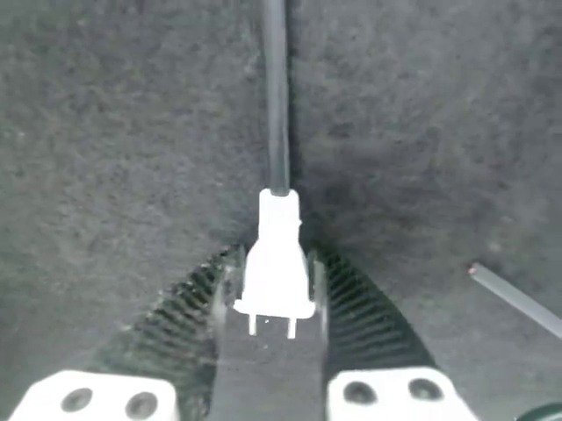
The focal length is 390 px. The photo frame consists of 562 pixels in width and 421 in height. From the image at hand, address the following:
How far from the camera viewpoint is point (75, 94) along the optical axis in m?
0.086

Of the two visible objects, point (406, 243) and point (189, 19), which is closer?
point (189, 19)

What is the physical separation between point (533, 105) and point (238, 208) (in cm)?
7.1

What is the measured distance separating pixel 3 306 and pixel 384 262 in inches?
5.09

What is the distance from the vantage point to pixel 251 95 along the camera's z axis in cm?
8.4

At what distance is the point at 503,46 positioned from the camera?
7.5 cm

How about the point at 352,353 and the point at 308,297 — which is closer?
the point at 352,353

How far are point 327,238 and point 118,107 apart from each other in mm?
60

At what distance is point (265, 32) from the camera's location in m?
0.076

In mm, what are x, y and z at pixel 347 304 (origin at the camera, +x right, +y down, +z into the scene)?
(14, 23, 98)

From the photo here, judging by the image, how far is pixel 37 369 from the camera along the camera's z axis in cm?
16.3

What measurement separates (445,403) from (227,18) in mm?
82

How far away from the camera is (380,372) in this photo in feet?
0.257

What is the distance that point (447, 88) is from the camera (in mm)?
81

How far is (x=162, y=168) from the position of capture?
9.7cm

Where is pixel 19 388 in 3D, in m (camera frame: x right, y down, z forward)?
(-0.121, 0.080, 0.176)

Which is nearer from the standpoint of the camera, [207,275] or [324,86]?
[324,86]

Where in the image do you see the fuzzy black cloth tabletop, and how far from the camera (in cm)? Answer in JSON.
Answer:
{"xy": [106, 132], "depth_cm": 9.2}

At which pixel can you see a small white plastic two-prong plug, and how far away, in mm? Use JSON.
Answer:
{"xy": [277, 279], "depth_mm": 108}
